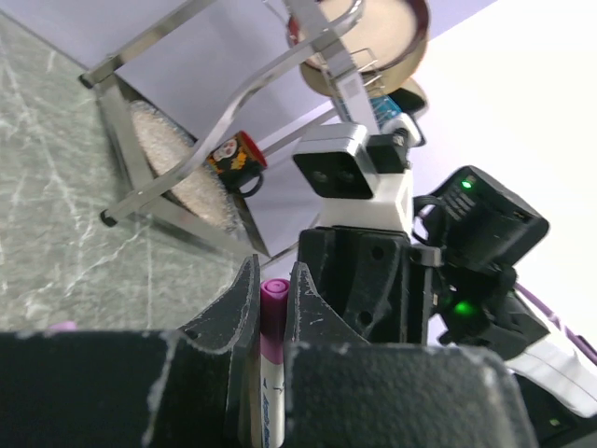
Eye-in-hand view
The camera depth at the point at (368,118) is 0.501 m.
Measured from the camera, the point at (231,200) is 0.840 m away.
As the crow flies, the point at (231,200) to the point at (57,186) is 0.435 m.
Looking through the camera, the point at (57,186) is about 0.426 m away.
The z-distance from the camera to the point at (339,72) is 0.430 m.
